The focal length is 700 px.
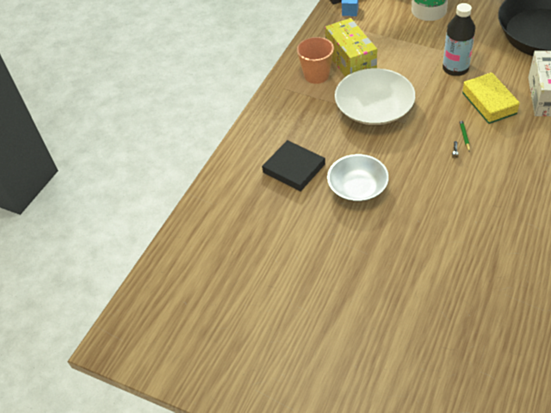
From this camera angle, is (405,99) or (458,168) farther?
(405,99)

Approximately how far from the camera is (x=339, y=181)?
1.42m

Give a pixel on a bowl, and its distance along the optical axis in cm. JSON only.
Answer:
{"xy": [374, 96], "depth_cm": 157.0}

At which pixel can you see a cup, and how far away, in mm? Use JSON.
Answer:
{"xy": [315, 51], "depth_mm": 1624}

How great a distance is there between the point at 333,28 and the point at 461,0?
1.278ft

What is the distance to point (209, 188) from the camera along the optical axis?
4.749 ft

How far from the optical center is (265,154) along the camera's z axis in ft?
4.90

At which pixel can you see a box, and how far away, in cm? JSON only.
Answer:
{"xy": [294, 165], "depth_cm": 143.7}

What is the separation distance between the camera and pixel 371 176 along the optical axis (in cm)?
142.1

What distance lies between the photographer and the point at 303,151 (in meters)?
1.46

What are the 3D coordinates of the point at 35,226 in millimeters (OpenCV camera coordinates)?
(-872, 74, 2589)

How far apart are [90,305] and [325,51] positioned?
124.3cm

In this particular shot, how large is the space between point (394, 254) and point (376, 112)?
37.9cm

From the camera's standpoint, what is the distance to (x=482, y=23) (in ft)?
5.60

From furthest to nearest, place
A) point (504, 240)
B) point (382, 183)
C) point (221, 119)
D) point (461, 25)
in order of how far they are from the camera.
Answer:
point (221, 119), point (461, 25), point (382, 183), point (504, 240)

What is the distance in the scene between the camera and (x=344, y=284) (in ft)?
4.17

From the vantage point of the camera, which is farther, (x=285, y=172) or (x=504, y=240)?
(x=285, y=172)

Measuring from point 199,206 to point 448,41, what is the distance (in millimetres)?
661

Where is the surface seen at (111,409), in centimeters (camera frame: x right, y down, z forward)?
(-48.9, 60.5, 211.4)

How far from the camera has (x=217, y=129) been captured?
9.266 feet
